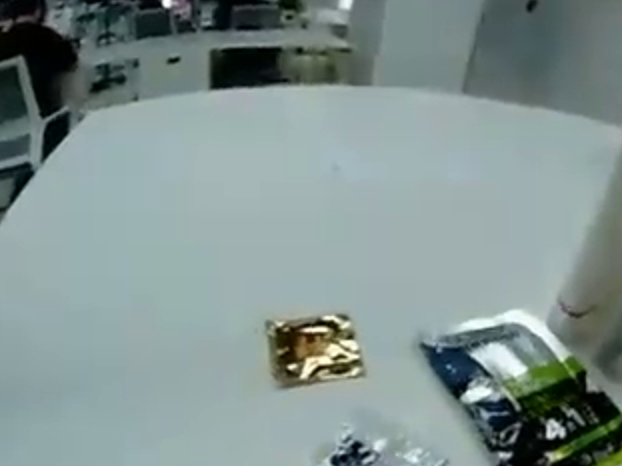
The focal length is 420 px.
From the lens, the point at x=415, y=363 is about 279 mm away.
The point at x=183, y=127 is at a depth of 748 mm.
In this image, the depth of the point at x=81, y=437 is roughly 224 mm.
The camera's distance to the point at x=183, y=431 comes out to 232 mm.
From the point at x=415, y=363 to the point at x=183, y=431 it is 165 mm.
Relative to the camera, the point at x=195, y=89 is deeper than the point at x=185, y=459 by 1953 mm.
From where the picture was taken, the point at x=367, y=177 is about 553 mm away.
